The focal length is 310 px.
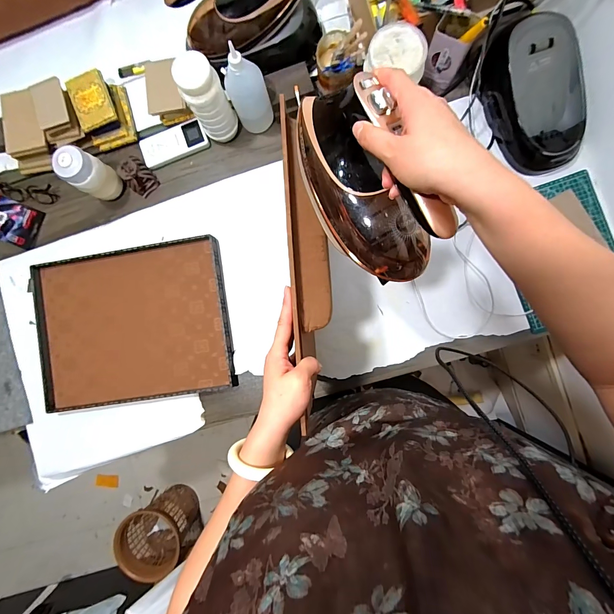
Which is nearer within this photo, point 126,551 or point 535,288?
point 535,288

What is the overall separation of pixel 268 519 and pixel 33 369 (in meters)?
0.80

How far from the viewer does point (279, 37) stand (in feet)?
2.17

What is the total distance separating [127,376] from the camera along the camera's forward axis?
0.73 m

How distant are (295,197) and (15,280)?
78.5 cm

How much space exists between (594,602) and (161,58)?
3.575 feet

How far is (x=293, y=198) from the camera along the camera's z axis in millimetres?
396

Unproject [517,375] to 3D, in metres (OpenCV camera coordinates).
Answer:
(0.839, 0.273, 1.214)

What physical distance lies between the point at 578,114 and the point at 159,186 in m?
0.93

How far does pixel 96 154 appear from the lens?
744mm

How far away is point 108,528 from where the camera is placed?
58.54 inches

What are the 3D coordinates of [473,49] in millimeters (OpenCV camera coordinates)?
(356, -549, 649)

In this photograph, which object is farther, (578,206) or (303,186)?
(578,206)

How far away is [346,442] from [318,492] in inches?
2.69

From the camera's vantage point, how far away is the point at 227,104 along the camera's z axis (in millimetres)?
642

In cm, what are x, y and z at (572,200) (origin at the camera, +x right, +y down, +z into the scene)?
(57.5, -22.9, 65.9)

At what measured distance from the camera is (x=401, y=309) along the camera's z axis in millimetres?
685

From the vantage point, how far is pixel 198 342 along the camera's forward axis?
27.73 inches

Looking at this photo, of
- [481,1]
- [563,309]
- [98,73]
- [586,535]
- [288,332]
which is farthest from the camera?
[98,73]

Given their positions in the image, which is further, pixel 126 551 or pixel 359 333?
pixel 126 551

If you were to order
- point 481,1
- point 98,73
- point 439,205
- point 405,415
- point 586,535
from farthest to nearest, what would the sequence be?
point 98,73 → point 481,1 → point 405,415 → point 439,205 → point 586,535

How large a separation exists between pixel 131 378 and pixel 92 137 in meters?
0.58

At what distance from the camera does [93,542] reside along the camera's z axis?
149.8 centimetres
